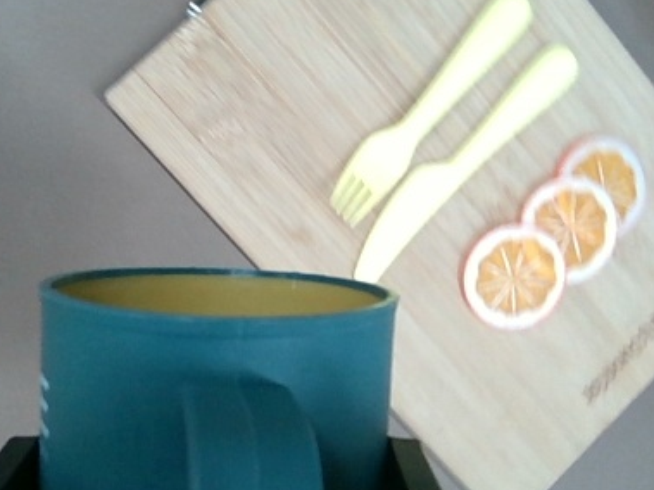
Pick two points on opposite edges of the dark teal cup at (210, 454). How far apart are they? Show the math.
Real size ≈ 6.7 cm
Edge pixels: (42, 454), (383, 454)
Apparent size = 383 - 42 = 341 px
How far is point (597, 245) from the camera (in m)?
0.374
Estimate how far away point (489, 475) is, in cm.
37.4
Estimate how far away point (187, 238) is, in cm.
35.7
